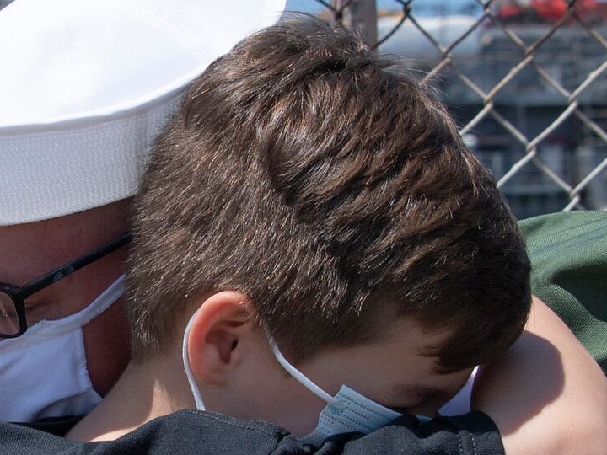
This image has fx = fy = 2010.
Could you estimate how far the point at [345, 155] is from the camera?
Approx. 97.0 centimeters.

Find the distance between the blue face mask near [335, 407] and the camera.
Approx. 100.7 centimeters.

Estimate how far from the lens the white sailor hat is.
Approx. 104.5 centimeters.

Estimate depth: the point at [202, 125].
Approx. 101.7 centimeters.

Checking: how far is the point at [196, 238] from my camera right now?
Approx. 100.8 centimeters.

